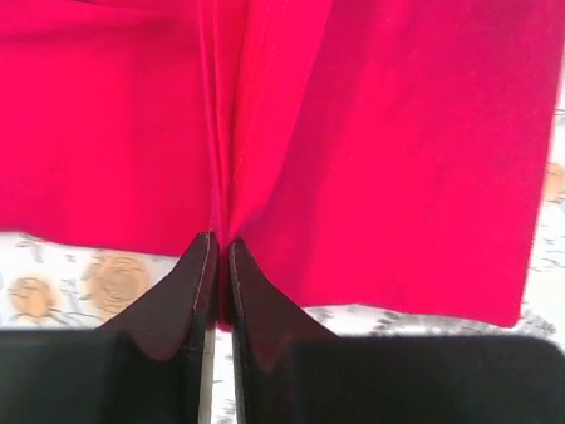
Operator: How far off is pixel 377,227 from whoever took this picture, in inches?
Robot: 9 inches
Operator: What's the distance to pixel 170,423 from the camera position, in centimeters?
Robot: 6 centimeters
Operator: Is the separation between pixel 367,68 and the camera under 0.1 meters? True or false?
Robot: false
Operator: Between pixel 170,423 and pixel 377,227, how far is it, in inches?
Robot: 7 inches
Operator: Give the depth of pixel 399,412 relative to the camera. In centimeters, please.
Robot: 3 centimeters
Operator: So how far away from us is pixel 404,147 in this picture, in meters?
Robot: 0.22 meters
